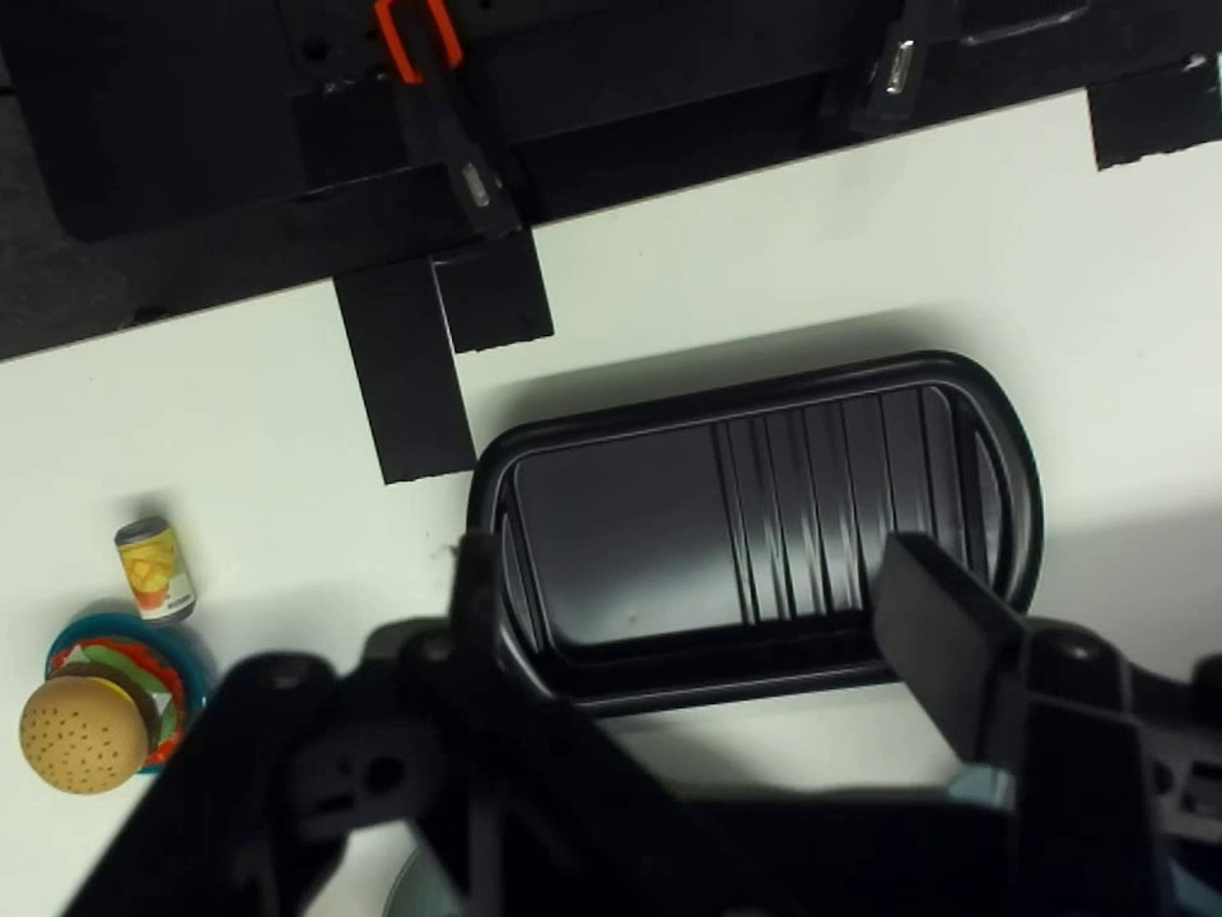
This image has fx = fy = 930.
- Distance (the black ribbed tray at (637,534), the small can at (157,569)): 25.3 centimetres
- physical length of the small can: 5.8 centimetres
